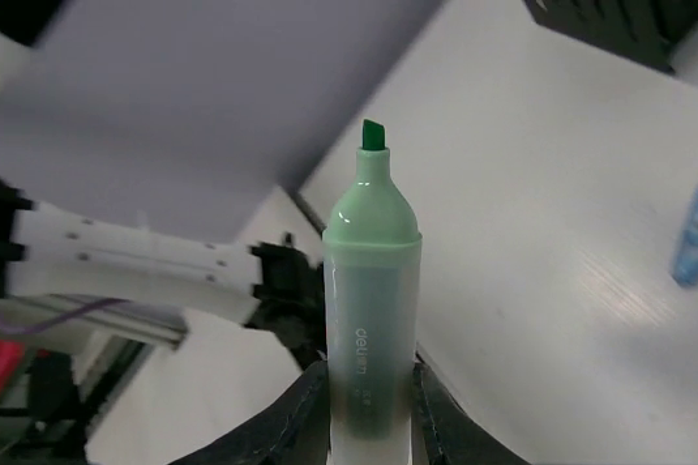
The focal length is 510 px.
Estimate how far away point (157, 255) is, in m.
0.438
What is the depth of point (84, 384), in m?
1.004
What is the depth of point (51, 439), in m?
2.494
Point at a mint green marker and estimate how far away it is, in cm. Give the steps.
Location: (372, 238)
Edges: (326, 302), (415, 302)
Apparent size = 415 - 326 = 89 px
Physical size ≈ 2.2 cm
Distance from the camera = focal length × physical size / apparent size = 510 × 2.2 / 89 = 12.6 cm
